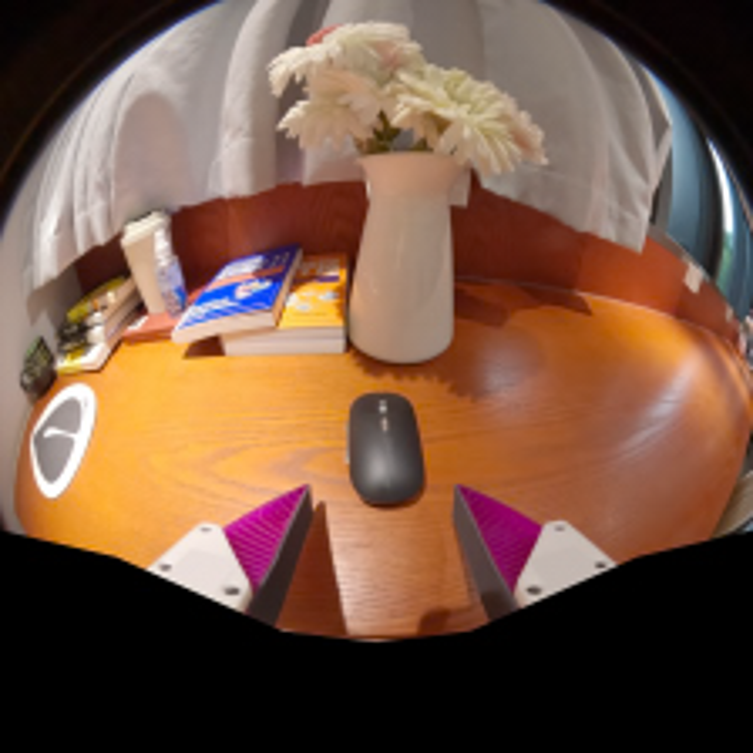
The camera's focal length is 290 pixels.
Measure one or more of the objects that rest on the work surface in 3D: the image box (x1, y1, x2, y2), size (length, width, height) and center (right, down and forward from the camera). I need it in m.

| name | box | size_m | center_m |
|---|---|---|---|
| black computer mouse | [350, 393, 424, 504] | [0.090, 0.055, 0.030] | [0.007, 0.059, 0.230] |

